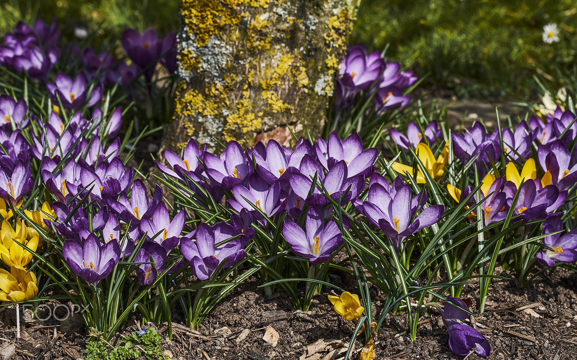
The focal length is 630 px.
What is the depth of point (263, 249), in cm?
52.2
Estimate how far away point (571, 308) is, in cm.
54.8
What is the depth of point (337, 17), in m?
0.700
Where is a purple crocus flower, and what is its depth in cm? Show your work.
Location: (398, 209)
Edges: (355, 200), (436, 221)
Apparent size = √((436 − 355)² + (221 − 200)²) = 84 px
Physical size ≈ 6.3 cm
Depth = focal length × physical size ÷ apparent size = 630 × 6.3 ÷ 84 = 47.2 cm
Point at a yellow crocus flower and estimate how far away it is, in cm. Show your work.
Location: (427, 163)
Edges: (395, 170), (448, 157)
Apparent size = √((448 − 395)² + (170 − 157)²) = 55 px
Physical size ≈ 5.0 cm
Depth = focal length × physical size ÷ apparent size = 630 × 5.0 ÷ 55 = 57.3 cm
